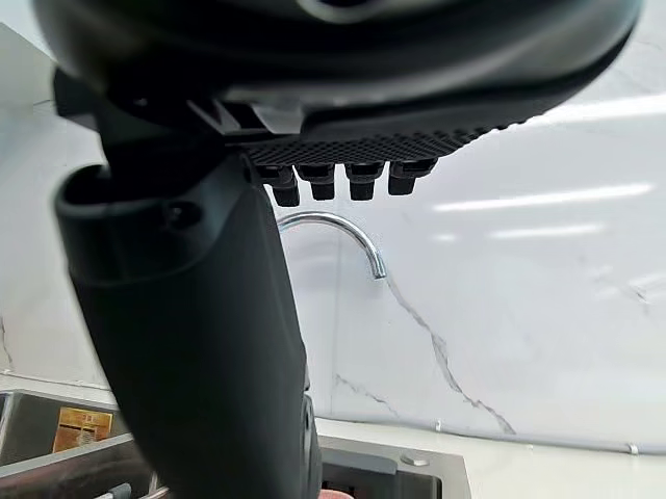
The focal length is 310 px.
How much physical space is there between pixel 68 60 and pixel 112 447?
1.431 feet

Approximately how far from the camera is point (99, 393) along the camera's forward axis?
605mm

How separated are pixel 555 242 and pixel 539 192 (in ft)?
0.267

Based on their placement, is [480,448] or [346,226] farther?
[346,226]

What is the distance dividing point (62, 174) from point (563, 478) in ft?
3.793

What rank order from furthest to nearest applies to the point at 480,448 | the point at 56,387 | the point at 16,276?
the point at 16,276 → the point at 56,387 → the point at 480,448

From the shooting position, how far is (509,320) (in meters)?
0.445

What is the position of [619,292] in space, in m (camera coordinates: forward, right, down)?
(0.416, 0.374, 0.053)

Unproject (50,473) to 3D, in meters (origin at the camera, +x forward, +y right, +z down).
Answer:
(0.281, -0.270, 0.206)

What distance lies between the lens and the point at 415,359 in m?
0.467

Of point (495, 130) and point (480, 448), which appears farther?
point (495, 130)

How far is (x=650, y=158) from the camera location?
0.446 meters

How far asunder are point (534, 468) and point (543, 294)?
0.217 m

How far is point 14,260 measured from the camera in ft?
2.665

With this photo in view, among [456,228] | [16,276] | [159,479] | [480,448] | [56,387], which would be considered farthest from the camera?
[16,276]

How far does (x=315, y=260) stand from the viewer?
0.559m

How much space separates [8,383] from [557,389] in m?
1.043

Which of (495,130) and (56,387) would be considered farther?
(56,387)

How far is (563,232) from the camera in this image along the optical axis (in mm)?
455

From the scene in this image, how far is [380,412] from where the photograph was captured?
0.461m

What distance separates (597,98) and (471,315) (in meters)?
0.398

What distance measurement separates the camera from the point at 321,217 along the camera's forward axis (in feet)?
1.738

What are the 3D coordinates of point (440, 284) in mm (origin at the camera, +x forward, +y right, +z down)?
(485, 157, 49)
